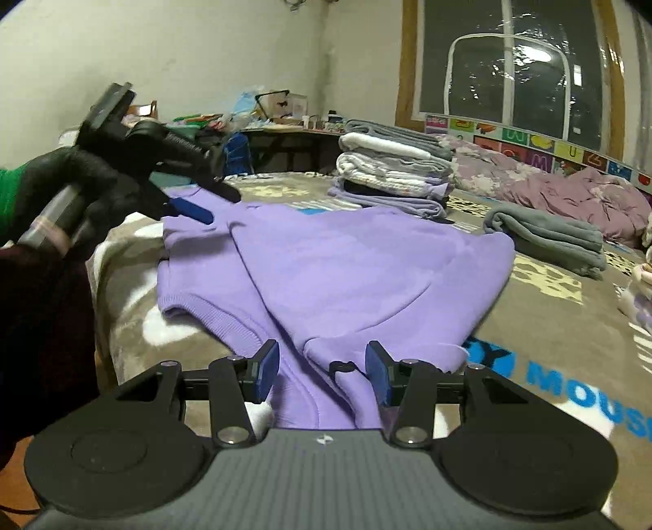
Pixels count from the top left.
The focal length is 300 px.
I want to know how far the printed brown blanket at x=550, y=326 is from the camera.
Around 22 cm.

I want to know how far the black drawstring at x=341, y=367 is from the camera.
Around 14 cm.

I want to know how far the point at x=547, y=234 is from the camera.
Around 40 cm.

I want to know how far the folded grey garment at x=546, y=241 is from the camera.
Around 39 cm.

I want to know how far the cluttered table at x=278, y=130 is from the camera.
Around 137 cm.

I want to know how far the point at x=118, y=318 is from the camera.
Around 21 cm.

